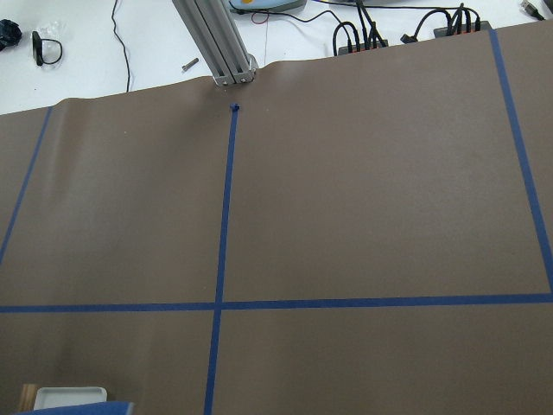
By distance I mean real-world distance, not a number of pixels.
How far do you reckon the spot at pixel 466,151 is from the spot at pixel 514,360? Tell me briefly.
Roughly 25.7 centimetres in a straight line.
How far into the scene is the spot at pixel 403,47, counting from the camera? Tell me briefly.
62.4 centimetres, roughly.
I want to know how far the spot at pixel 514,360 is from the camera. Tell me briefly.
41.5 centimetres, roughly.
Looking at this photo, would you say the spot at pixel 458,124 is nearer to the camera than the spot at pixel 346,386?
no
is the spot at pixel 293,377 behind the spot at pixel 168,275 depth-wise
no
